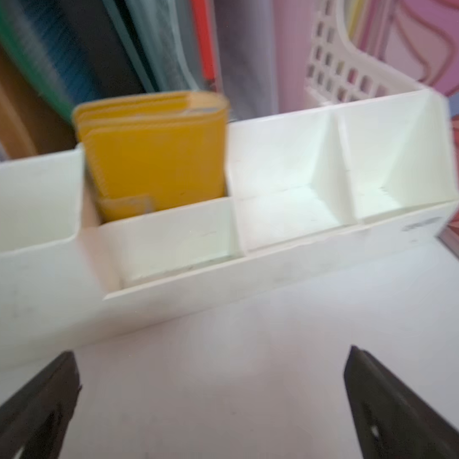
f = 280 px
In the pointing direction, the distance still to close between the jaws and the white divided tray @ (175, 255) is 9.2 centimetres.
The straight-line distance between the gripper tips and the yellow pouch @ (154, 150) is 9.5 centimetres.
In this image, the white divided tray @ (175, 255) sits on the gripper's left.
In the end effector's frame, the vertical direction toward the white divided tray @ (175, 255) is down.
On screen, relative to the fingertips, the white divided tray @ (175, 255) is higher.
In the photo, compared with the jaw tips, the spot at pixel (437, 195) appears higher.
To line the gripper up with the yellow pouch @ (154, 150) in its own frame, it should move 3.2 centimetres to the left and 4.8 centimetres up.
